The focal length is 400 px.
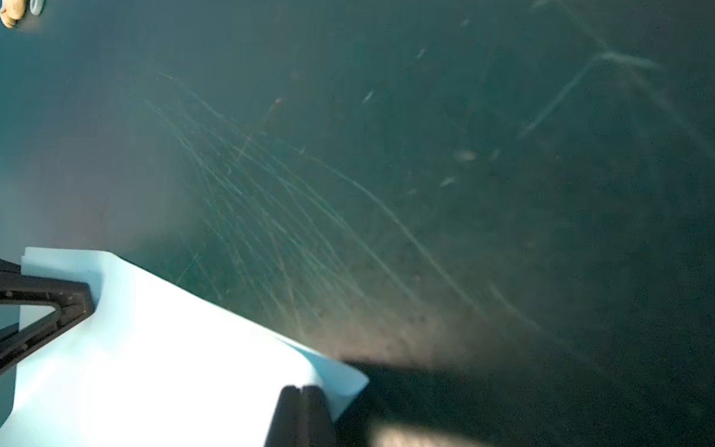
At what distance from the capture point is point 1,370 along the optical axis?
153 mm

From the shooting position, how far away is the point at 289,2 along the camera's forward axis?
118 mm

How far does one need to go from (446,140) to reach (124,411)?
15.8 cm

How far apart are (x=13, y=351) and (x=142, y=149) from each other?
10.1 cm

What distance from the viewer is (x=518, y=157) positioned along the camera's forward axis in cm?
8.1

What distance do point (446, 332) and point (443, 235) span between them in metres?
0.02

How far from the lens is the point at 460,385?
8.5 centimetres

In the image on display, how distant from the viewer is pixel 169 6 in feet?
0.53

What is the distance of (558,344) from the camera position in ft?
0.25

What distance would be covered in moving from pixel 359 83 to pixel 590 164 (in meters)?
0.05

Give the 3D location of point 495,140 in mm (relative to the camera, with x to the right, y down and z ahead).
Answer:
(26, -15, 83)

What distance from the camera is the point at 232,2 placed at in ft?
0.44

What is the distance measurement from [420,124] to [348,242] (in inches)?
1.23

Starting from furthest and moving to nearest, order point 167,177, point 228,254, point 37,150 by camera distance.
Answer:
1. point 37,150
2. point 167,177
3. point 228,254

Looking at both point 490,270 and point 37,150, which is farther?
point 37,150

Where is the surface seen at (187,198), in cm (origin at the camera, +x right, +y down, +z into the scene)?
(-6.5, -0.9, 14.2)

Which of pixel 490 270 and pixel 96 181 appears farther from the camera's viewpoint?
pixel 96 181

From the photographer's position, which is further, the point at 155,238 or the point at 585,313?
the point at 155,238

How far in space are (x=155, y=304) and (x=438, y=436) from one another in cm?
11.2

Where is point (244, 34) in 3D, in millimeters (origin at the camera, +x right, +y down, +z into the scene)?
(-39, -61, 130)

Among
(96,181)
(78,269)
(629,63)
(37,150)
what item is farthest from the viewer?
(37,150)

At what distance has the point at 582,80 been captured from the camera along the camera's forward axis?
0.250 feet

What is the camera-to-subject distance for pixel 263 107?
0.400ft
